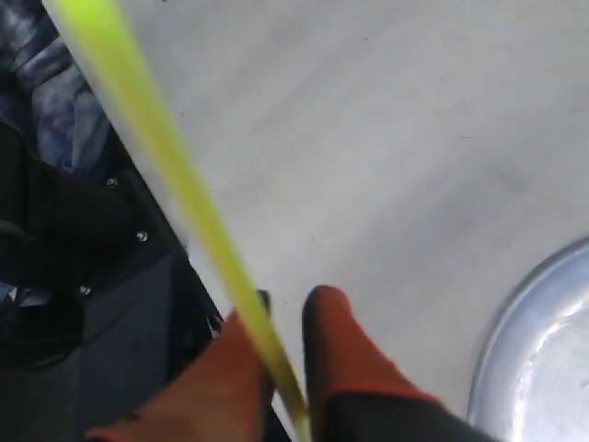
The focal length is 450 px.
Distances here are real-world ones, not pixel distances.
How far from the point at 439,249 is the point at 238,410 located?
0.856 ft

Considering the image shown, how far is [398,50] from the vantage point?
36.6cm

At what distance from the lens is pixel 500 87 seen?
12.64 inches

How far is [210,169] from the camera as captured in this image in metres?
0.41

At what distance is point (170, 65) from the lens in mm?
484

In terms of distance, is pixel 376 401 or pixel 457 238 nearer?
pixel 376 401

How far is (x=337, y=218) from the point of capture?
0.34m

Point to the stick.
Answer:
(157, 138)

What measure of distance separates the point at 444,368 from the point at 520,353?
44 millimetres

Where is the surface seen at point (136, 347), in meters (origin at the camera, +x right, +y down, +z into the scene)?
(-0.137, 0.113, 0.402)

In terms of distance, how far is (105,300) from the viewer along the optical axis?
40.1cm

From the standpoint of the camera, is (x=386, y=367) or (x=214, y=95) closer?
(x=386, y=367)

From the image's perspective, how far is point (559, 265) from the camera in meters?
0.27

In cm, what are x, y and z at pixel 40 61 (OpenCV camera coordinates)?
(-38.8, -24.4, 69.8)

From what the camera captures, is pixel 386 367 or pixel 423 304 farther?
pixel 423 304

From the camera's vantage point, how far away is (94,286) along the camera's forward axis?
401mm

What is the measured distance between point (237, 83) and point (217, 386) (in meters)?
0.40

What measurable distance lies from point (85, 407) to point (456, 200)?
1.208ft
